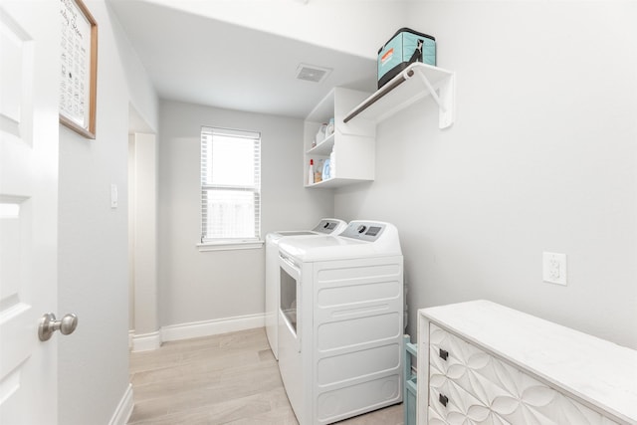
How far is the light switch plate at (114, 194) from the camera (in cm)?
137.1
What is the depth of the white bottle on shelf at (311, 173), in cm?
280.1
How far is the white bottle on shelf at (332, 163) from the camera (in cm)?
218.2
